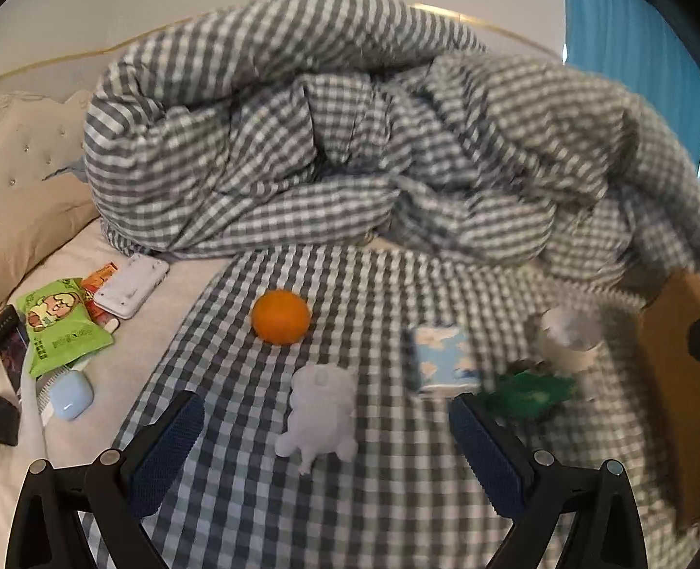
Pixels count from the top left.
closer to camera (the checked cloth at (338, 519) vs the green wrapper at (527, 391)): The checked cloth
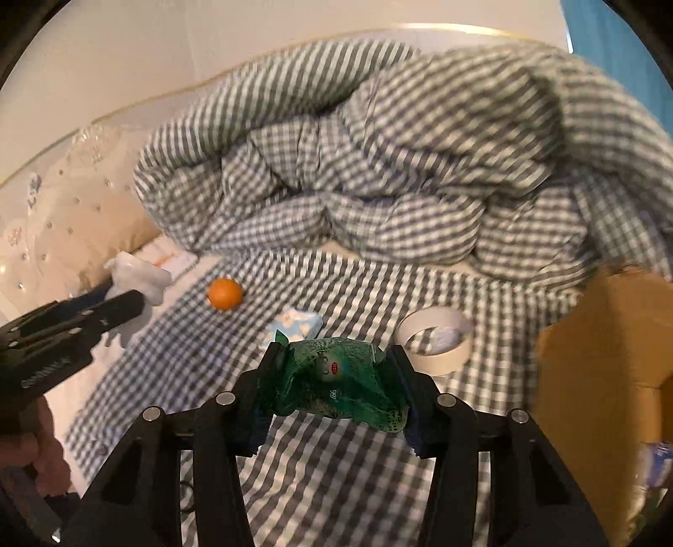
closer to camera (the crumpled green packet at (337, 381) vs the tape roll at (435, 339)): The crumpled green packet
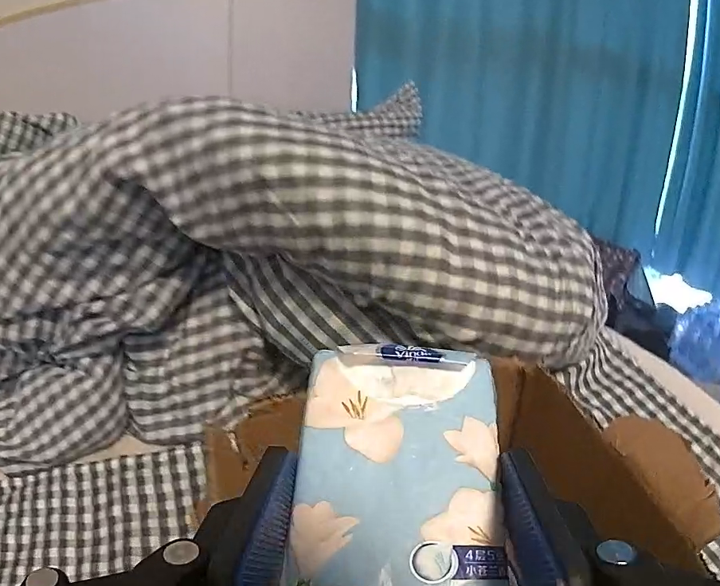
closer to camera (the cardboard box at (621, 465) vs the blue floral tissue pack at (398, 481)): The blue floral tissue pack
